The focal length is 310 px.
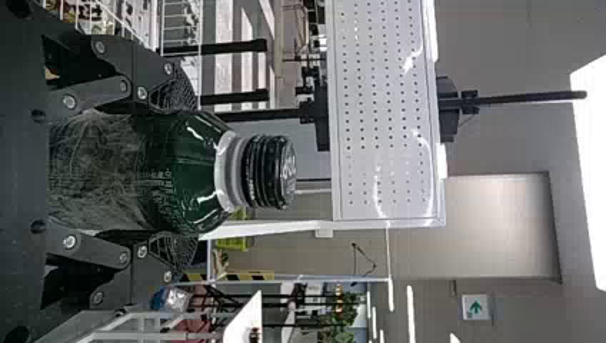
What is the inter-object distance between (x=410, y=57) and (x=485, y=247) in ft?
6.189

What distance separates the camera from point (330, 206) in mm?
2149

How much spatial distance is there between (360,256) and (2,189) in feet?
6.894

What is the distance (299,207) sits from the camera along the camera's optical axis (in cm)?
216.7

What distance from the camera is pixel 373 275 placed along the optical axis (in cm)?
202.0

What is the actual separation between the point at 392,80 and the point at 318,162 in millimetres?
1698

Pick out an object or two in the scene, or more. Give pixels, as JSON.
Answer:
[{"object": "sign", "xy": [475, 307]}]

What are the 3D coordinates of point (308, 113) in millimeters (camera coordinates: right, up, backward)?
(1, 269, -1479)

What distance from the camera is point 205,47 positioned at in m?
1.834

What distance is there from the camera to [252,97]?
179.6 cm

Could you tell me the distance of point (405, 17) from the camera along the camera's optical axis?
22.28 inches

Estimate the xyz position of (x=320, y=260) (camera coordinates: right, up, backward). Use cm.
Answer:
(8.9, -61.0, -208.9)

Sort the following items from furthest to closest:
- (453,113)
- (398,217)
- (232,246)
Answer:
1. (232,246)
2. (453,113)
3. (398,217)

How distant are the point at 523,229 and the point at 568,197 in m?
0.315

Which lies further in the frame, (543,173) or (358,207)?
(543,173)

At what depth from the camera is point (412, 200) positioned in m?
0.526

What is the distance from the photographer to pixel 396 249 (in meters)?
2.057

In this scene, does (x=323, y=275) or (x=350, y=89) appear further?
(x=323, y=275)
